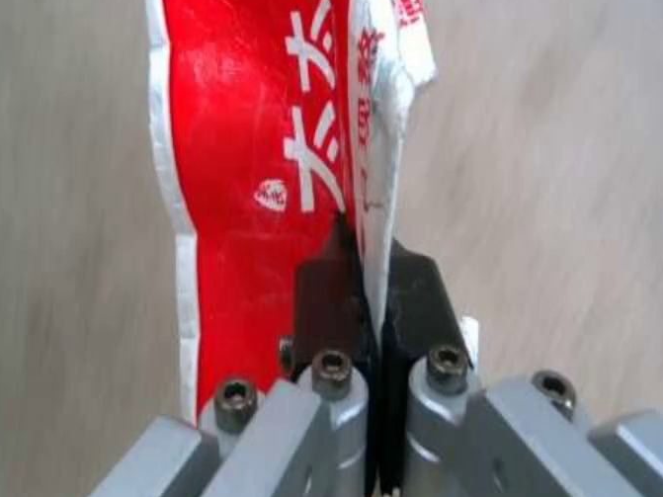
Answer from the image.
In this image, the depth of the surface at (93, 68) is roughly 11 inches.
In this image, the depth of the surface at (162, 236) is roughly 10 inches.
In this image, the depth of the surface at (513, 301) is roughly 15 inches.
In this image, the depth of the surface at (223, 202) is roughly 6 inches.
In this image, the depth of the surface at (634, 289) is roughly 19 inches.
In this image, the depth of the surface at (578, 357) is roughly 16 inches.
